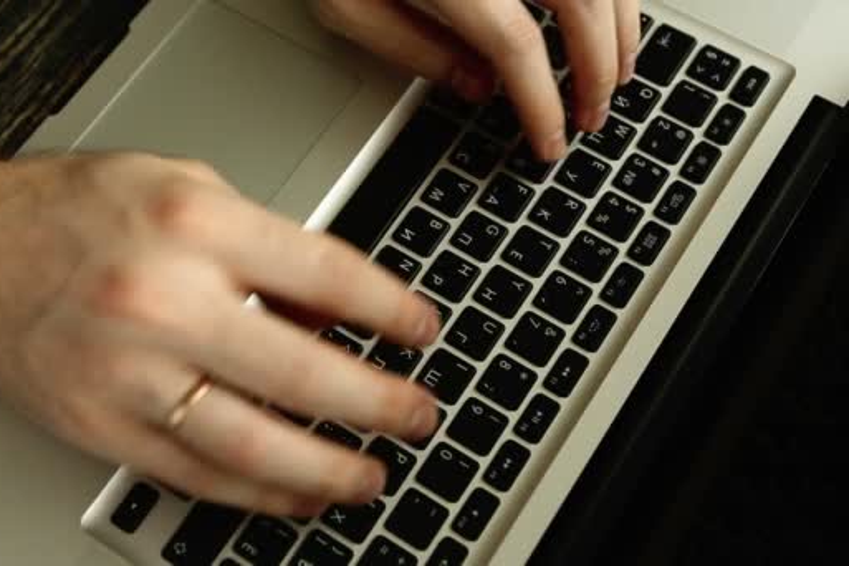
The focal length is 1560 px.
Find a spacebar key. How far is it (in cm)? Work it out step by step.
Location: (394, 179)
Endpoints: (346, 240), (442, 116)
Size in the image = sqrt((442 - 346)^2 + (240 - 116)^2) = 157 px
True size: about 6.2 cm
Depth = focal length * true size / size in the image = 1560 * 6.2 / 157 = 61.6 cm
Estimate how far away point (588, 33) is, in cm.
58.5
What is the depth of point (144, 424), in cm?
52.9
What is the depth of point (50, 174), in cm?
55.3
